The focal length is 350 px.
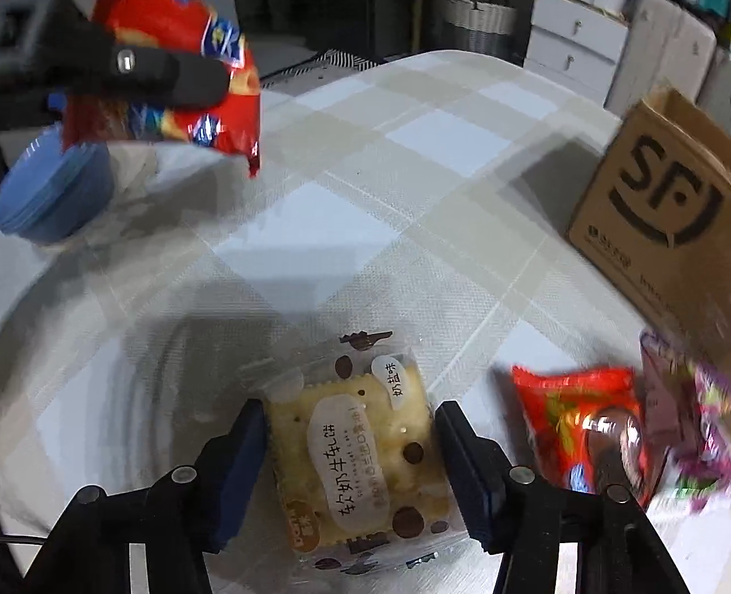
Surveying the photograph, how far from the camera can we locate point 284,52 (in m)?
1.761

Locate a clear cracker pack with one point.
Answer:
[364,451]

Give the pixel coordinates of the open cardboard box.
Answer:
[675,225]

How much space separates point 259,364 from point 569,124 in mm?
352

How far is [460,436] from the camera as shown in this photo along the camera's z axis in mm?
92

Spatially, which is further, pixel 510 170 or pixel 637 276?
pixel 510 170

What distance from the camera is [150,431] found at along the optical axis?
118 mm

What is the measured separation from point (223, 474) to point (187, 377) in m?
0.075

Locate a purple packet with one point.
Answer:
(692, 417)

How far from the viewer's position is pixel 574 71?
1.071 metres

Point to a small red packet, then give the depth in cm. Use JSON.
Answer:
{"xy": [584, 423], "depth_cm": 10.5}

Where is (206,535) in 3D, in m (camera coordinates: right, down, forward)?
(-0.034, 0.050, 0.056)

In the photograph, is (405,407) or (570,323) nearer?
(405,407)

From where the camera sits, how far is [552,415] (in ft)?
0.366

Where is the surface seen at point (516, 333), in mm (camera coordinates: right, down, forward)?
(70, 16, 151)

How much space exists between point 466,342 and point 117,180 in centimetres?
26.8

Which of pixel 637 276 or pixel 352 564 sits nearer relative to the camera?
pixel 352 564

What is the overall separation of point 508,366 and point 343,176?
14.1cm

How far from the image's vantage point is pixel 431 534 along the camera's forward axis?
0.091 meters

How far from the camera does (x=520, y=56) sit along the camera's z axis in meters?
1.223

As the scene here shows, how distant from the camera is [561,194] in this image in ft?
0.678
